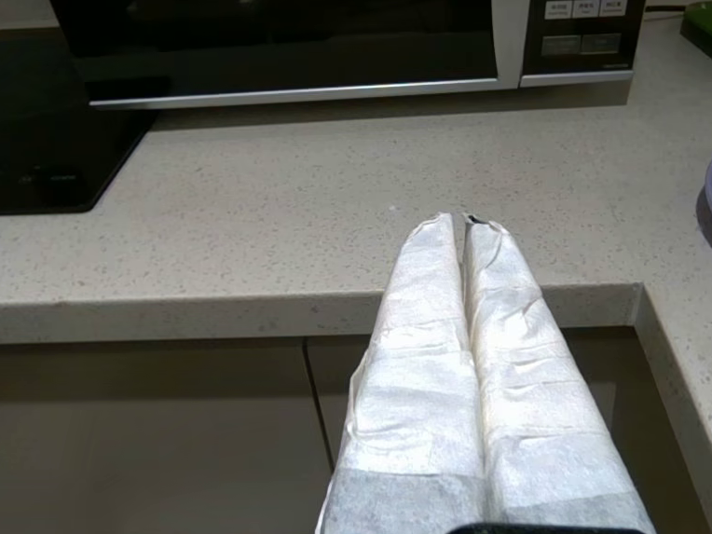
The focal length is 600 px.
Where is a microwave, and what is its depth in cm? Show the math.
Position in the image: (213, 18)
Opposite edges: (58, 20), (640, 20)
Span in pixels = 640 - 58 = 582 px
True span ≈ 47.8 cm
Depth = focal length * true span / span in pixels = 600 * 47.8 / 582 = 49.3 cm
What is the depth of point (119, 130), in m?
0.554
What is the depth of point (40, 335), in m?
0.404
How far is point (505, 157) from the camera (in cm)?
49.9
